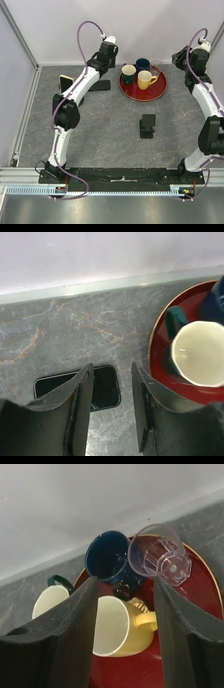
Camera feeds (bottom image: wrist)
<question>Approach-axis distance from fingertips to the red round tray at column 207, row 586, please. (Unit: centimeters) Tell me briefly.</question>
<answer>Something like 12.8cm.</answer>
